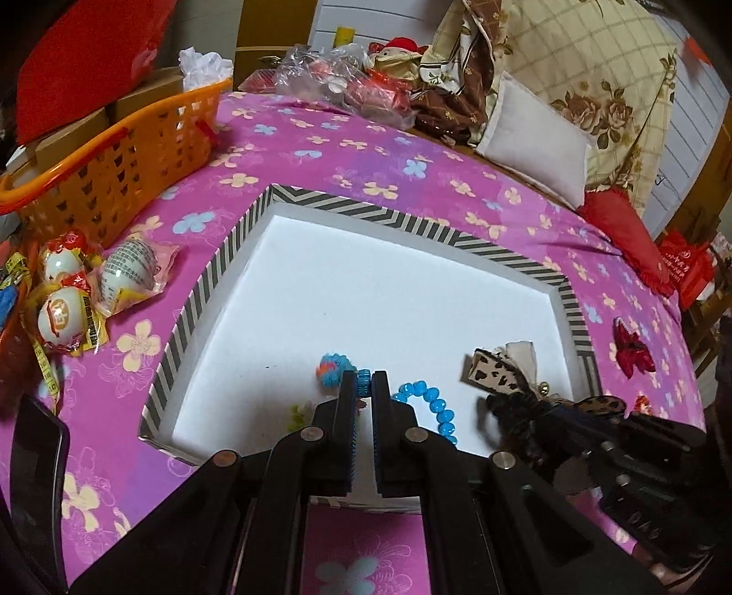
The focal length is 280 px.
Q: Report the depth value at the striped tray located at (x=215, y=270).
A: 6.7 inches
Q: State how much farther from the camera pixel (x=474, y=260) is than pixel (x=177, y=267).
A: 2.6 inches
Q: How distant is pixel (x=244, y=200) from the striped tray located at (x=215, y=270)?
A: 5.4 inches
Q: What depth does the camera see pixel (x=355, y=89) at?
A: 23.0 inches
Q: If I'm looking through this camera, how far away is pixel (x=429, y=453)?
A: 2.7 inches
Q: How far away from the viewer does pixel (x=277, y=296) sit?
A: 7.9 inches
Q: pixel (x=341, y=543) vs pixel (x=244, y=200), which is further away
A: pixel (x=244, y=200)
